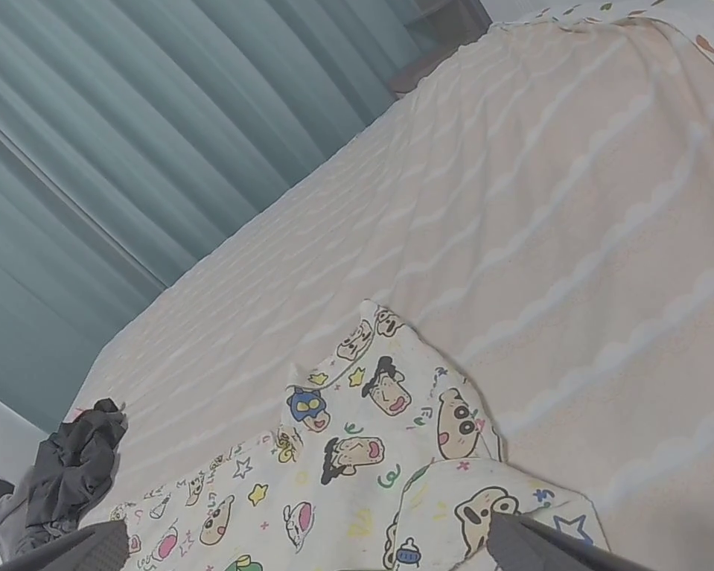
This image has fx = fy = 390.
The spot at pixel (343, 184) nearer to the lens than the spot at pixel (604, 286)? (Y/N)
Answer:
N.
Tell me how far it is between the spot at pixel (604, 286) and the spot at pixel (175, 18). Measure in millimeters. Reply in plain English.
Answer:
Roughly 1623 mm in a straight line.
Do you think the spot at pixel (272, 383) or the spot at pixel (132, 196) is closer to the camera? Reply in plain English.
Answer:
The spot at pixel (272, 383) is closer.
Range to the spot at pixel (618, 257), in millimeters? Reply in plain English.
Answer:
It's roughly 272 mm from the lens.
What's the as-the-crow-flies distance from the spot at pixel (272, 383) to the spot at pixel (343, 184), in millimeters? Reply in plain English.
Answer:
Roughly 558 mm.
